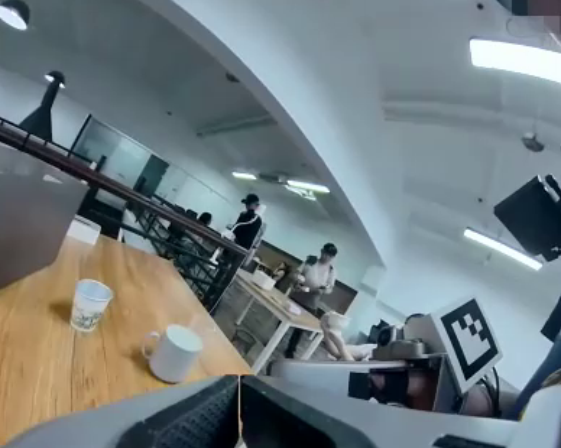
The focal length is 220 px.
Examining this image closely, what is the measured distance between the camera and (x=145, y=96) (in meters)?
4.579

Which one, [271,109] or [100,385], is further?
[271,109]

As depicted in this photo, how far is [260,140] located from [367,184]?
2954 millimetres

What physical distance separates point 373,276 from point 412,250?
3.070 ft

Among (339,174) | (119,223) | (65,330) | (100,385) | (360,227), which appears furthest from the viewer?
(360,227)

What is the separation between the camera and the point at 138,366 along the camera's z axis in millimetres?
292

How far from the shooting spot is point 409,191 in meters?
3.753

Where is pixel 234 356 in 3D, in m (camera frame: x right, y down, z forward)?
(-0.121, 0.381, 0.543)

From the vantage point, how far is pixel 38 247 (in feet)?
0.956

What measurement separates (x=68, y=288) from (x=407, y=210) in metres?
4.827

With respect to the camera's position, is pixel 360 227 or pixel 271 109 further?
pixel 360 227

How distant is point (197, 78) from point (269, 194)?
3.697 metres

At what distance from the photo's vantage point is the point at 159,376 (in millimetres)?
296

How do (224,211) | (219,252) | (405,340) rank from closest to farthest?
1. (405,340)
2. (219,252)
3. (224,211)

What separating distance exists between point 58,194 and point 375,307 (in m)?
4.734

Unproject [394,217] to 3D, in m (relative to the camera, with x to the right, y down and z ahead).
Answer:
(2.019, -0.164, 3.859)

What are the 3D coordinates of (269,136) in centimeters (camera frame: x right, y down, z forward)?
(-19.2, -189.6, 472.9)

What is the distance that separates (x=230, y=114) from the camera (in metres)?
4.631

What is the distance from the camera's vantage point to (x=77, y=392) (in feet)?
0.534

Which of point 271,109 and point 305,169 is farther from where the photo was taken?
point 305,169

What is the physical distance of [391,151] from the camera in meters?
3.128

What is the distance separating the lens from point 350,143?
2.483 meters

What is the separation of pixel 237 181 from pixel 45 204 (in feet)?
21.374
